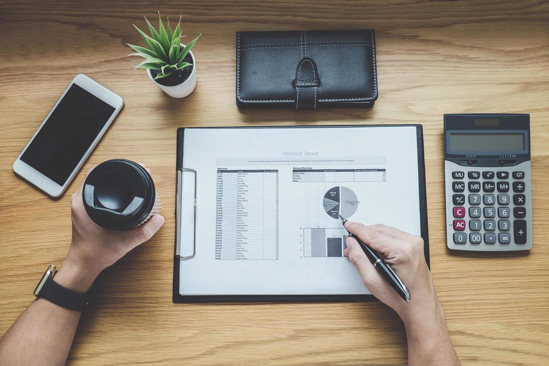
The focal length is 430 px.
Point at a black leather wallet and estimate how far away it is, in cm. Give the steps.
Pixel: (306, 68)
Opposite edges: (236, 70), (375, 67)
Apparent size = sqrt((375 - 236)^2 + (70 - 67)^2) = 139 px
Physical size: about 17.1 cm
Depth = focal length * physical size / apparent size = 430 * 17.1 / 139 = 52.9 cm
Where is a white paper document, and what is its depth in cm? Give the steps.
Pixel: (289, 204)
Opposite edges: (180, 237), (418, 167)
Apparent size = sqrt((418 - 180)^2 + (237 - 167)^2) = 248 px
Physical size: about 30.7 cm
Depth = focal length * physical size / apparent size = 430 * 30.7 / 248 = 53.2 cm
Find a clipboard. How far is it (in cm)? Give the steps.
Pixel: (282, 298)
Opposite edges: (174, 254), (425, 195)
Apparent size = sqrt((425 - 174)^2 + (254 - 195)^2) = 258 px
Physical size: about 31.3 cm
Depth = focal length * physical size / apparent size = 430 * 31.3 / 258 = 52.2 cm
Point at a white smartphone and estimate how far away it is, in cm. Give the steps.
Pixel: (68, 135)
Opposite edges: (33, 183), (103, 86)
Apparent size = sqrt((103 - 33)^2 + (183 - 86)^2) = 120 px
Physical size: about 15.0 cm
Depth = focal length * physical size / apparent size = 430 * 15.0 / 120 = 53.8 cm
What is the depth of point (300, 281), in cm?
52.4
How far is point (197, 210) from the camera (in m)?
0.54
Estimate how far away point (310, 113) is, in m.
0.55
